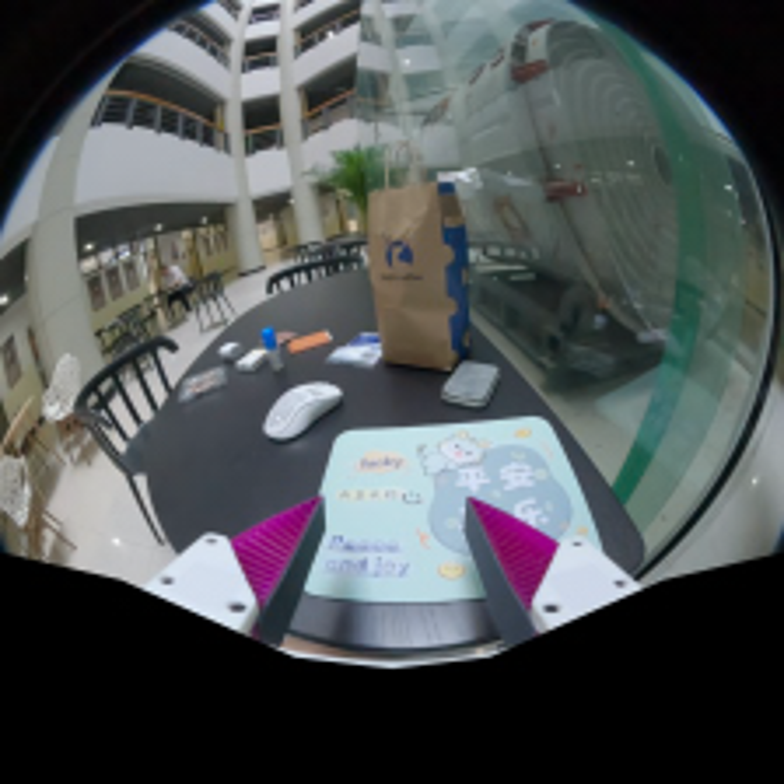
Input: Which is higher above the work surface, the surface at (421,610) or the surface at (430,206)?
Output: the surface at (430,206)
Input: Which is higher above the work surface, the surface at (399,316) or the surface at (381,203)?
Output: the surface at (381,203)
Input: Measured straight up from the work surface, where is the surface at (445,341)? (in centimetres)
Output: 5.1 cm
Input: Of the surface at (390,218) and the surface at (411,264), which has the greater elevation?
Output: the surface at (390,218)
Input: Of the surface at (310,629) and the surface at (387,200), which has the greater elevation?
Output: the surface at (387,200)
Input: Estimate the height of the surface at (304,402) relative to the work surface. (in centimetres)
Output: 2.9 cm
